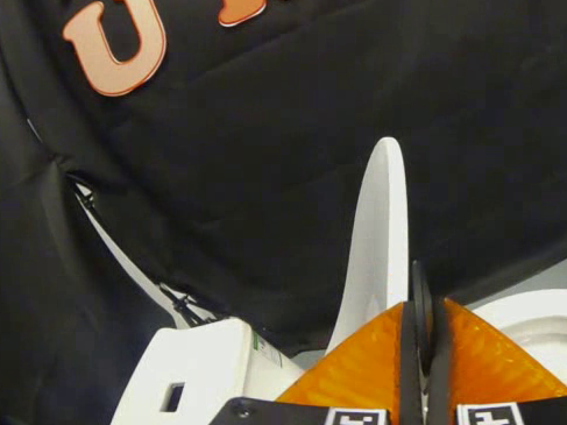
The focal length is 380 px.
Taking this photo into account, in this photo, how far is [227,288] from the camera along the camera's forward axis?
146.8 centimetres

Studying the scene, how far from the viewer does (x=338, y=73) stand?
0.947 metres

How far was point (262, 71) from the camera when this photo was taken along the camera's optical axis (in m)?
0.974

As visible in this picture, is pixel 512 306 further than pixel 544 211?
No

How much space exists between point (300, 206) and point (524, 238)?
30.82 inches

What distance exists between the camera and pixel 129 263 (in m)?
1.367

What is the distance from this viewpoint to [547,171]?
999 millimetres

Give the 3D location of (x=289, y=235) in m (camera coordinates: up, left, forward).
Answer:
(-0.086, -0.016, 1.249)

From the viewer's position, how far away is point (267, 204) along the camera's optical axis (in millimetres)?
1195

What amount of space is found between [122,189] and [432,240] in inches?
43.30

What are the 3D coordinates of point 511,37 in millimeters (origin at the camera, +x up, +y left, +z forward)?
(559, -609, 813)

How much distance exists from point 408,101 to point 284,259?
717 millimetres

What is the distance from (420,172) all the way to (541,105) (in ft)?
1.467

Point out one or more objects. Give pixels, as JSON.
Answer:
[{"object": "white tank", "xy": [178, 398]}, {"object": "white toilet lid", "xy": [378, 229]}]

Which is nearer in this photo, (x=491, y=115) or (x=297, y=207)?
(x=491, y=115)

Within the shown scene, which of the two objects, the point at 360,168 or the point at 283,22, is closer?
the point at 283,22

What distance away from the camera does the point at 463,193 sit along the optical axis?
3.531ft

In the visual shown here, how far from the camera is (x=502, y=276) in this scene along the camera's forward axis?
4.058 ft
